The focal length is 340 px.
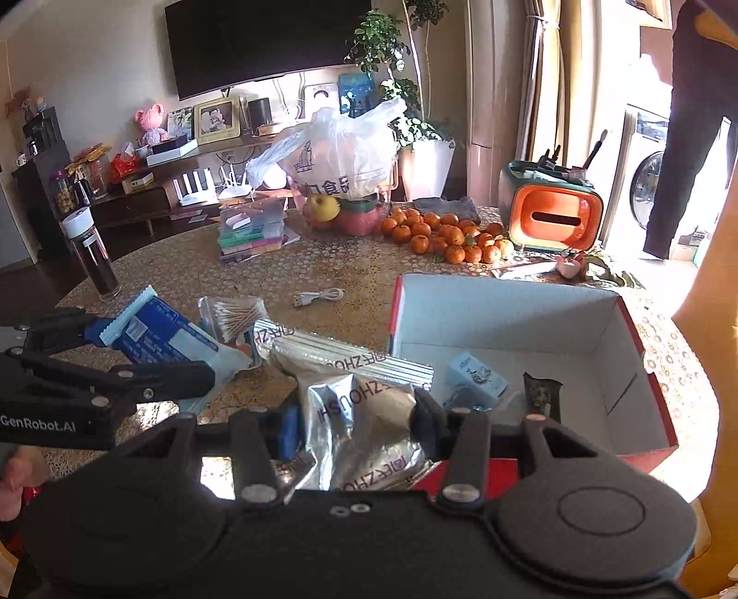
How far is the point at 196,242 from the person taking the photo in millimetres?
740

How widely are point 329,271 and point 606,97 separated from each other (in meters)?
1.448

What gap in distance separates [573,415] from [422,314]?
22.5cm

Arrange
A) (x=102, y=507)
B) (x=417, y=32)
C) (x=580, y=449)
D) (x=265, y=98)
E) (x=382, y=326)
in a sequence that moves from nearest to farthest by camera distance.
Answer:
(x=102, y=507), (x=580, y=449), (x=382, y=326), (x=417, y=32), (x=265, y=98)

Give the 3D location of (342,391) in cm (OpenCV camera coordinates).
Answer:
(-0.8, 3.0, 13.0)

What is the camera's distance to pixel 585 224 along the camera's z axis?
0.524m

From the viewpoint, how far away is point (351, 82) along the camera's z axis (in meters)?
1.625

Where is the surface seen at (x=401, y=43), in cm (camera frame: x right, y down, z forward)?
(19.3, -134.0, 130.0)

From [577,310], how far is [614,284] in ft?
0.559

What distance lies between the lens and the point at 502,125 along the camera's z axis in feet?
4.471

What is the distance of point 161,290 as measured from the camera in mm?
603

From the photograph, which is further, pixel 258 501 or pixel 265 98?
pixel 265 98

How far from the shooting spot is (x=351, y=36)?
1366mm

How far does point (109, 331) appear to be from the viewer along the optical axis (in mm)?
167

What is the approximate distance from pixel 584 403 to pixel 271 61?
6.744ft

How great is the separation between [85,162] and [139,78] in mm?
755

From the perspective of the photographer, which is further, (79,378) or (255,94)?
(255,94)

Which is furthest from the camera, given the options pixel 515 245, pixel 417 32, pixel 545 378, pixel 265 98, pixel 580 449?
pixel 265 98

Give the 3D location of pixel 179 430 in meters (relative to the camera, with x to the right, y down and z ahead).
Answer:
(-0.049, 0.031, 0.079)

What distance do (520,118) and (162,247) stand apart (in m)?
1.506

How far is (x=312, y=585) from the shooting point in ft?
0.116

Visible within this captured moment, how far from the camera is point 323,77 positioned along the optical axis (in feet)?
5.358

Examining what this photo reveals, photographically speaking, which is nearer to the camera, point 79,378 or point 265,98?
point 79,378
